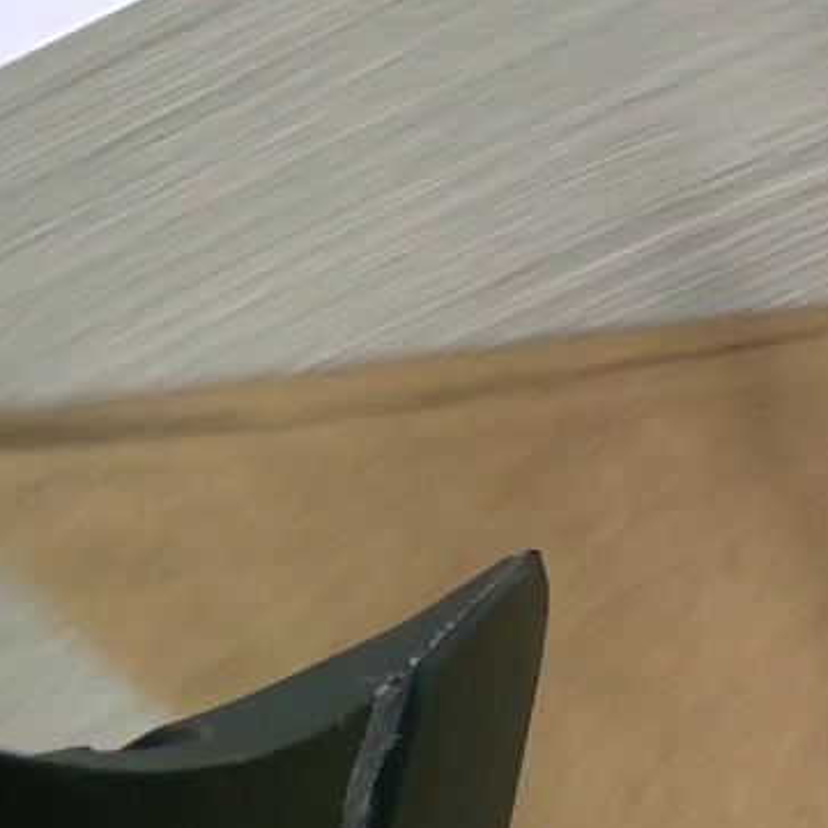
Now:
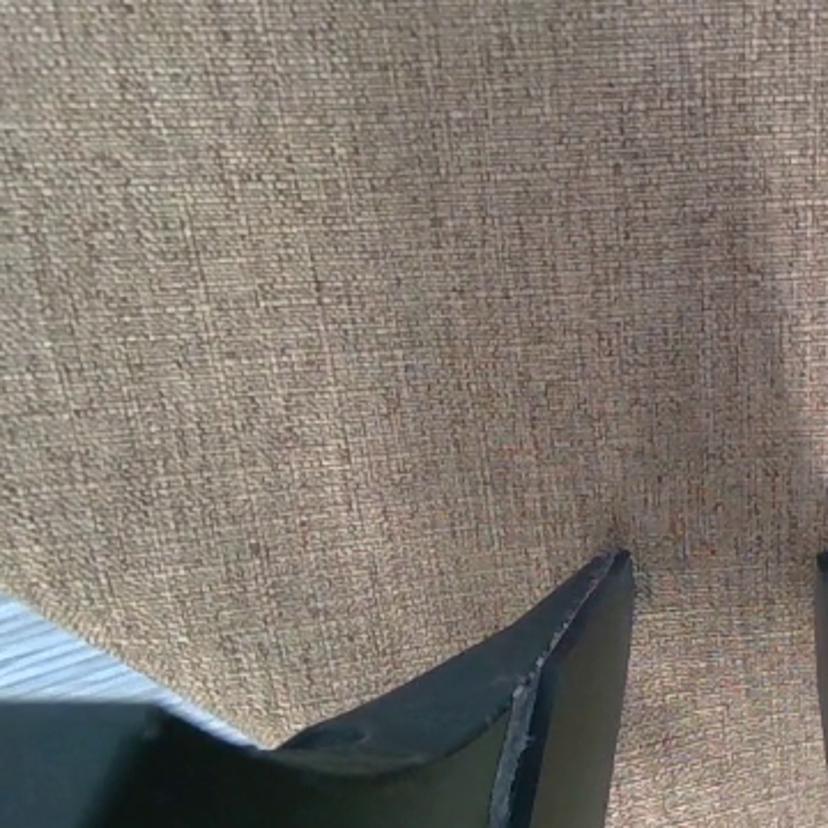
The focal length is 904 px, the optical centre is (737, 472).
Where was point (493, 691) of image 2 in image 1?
on the gripper
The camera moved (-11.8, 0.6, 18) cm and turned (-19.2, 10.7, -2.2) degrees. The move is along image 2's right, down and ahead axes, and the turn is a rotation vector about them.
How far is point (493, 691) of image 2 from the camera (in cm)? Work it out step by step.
Match in image 1: it moves with the camera, so can't triangulate
Depth by eye ≈ 8.6 cm
